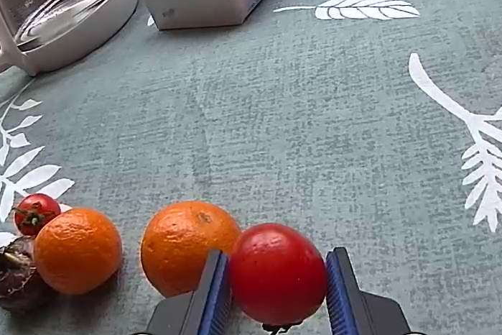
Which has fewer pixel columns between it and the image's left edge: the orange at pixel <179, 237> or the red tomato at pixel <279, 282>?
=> the orange
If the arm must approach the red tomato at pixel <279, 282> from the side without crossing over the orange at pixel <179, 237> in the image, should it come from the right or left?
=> right
